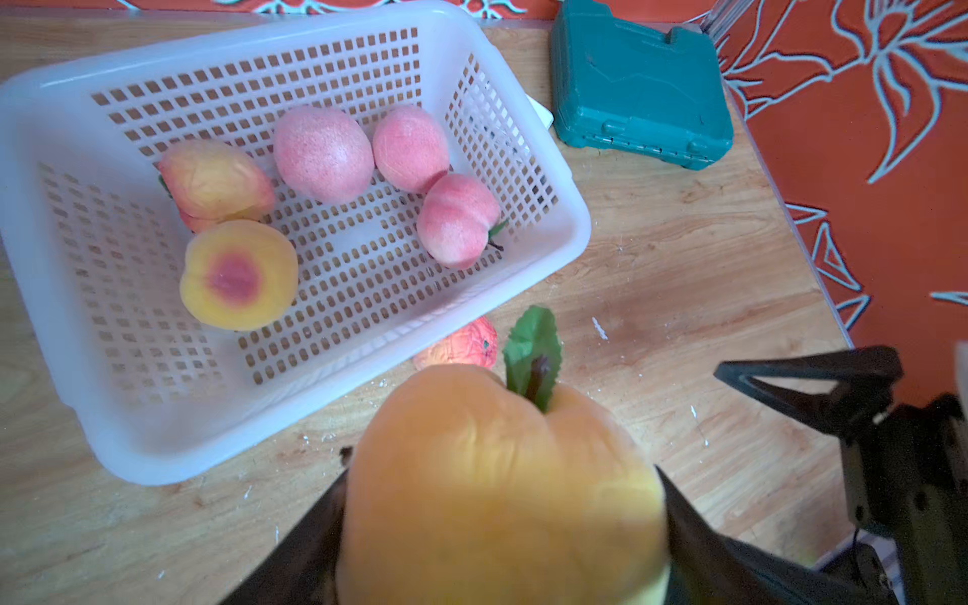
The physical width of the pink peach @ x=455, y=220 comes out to 6cm.
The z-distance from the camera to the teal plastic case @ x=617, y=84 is 42cm.
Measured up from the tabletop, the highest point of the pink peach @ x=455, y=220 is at 8cm.
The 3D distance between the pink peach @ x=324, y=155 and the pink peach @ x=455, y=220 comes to 12cm.
